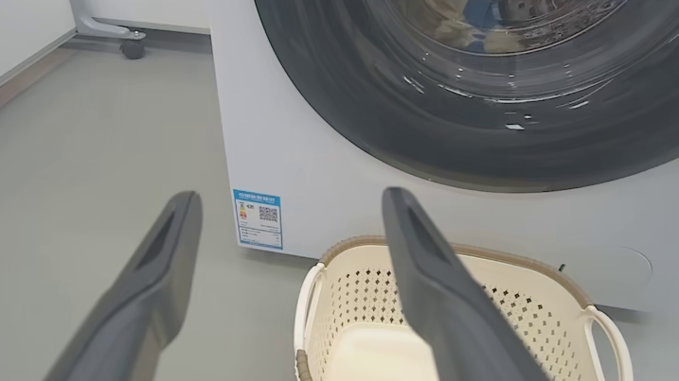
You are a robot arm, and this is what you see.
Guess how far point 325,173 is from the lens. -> 572 mm
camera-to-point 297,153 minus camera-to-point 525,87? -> 92 mm
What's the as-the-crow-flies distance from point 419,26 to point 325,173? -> 205 mm
